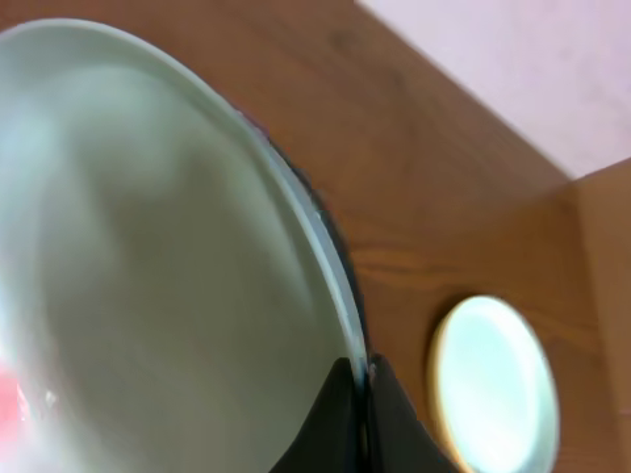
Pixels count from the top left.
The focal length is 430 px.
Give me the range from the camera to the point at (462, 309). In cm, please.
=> approx. 43.5 centimeters
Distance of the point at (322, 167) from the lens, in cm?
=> approx. 39.9 centimeters
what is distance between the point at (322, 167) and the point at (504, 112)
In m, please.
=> approx. 0.426 meters
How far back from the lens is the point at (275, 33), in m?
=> approx. 0.422 meters
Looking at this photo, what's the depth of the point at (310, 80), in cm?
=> approx. 43.0 centimeters
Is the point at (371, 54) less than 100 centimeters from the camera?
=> yes
